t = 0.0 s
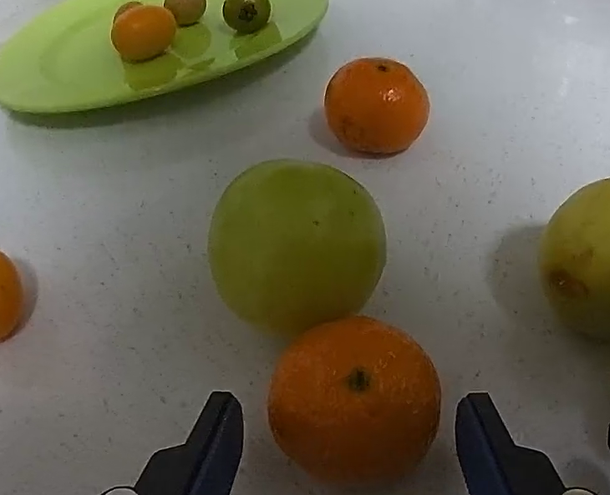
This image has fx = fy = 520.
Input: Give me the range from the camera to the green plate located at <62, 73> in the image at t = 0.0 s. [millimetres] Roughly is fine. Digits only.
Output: 278
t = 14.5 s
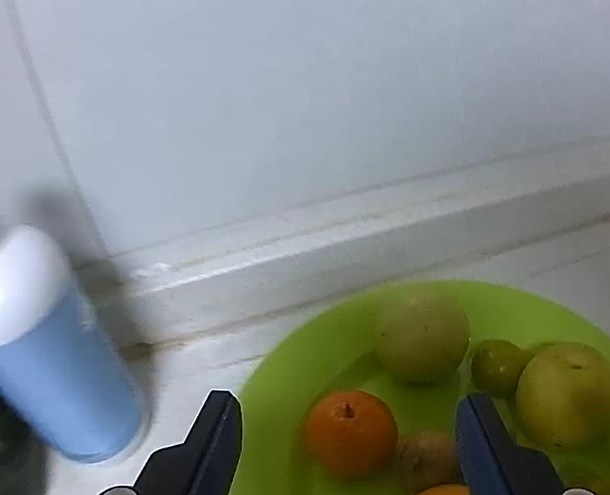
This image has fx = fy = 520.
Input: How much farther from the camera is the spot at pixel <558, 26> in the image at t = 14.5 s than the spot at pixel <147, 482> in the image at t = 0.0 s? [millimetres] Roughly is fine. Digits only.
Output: 173
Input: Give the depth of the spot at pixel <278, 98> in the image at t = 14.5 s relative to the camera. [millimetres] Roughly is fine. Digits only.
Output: 248
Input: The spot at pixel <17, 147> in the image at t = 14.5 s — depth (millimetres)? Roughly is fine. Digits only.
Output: 223
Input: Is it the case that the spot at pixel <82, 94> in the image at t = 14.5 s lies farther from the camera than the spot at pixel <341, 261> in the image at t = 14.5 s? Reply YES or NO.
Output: NO
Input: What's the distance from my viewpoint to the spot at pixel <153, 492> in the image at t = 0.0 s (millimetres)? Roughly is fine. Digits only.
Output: 78
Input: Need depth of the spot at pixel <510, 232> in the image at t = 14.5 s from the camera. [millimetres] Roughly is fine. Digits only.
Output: 326
